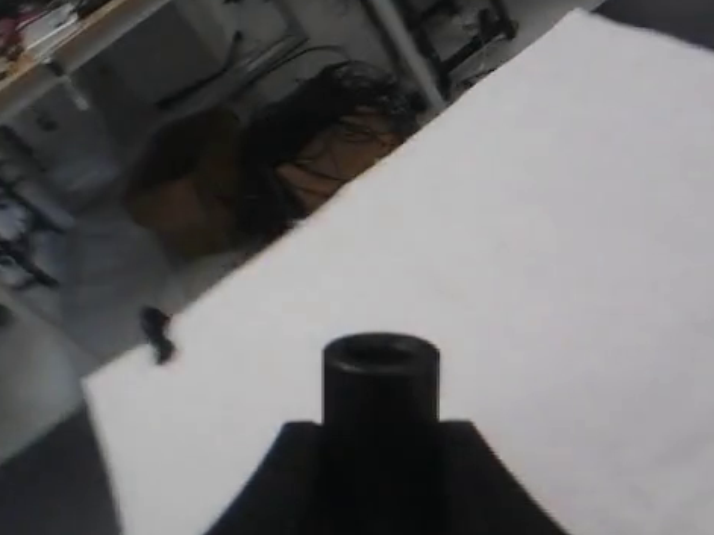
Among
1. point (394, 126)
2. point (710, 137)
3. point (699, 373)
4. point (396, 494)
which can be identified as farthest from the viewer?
point (394, 126)

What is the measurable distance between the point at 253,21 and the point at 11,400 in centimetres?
177.7

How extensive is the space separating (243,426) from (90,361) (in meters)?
1.68

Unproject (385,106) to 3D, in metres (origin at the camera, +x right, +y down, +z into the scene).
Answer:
(0.075, -0.415, 1.916)

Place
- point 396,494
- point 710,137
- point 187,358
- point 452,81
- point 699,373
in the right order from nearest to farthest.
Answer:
1. point 396,494
2. point 699,373
3. point 710,137
4. point 187,358
5. point 452,81

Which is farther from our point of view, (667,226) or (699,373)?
(667,226)

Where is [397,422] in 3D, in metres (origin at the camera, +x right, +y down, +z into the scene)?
(0.006, 0.022, 0.105)

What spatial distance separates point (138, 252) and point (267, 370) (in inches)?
74.29

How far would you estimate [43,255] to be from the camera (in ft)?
8.83

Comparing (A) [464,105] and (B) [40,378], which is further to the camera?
(B) [40,378]

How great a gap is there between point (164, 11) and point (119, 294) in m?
1.19

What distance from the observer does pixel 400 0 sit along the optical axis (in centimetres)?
190.8

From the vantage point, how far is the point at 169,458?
57.5 cm

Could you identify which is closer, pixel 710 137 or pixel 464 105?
pixel 710 137

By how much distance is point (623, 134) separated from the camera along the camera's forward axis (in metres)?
0.55

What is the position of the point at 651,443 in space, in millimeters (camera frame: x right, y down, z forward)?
(156, 93, 391)

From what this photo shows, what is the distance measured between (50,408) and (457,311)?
1850 mm

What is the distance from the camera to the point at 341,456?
0.353 ft

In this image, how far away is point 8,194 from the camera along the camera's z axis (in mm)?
2815

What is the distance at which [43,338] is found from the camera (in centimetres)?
235.1

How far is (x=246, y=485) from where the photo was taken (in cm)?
9.4

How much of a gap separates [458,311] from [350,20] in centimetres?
234.0

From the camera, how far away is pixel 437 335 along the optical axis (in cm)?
51.6
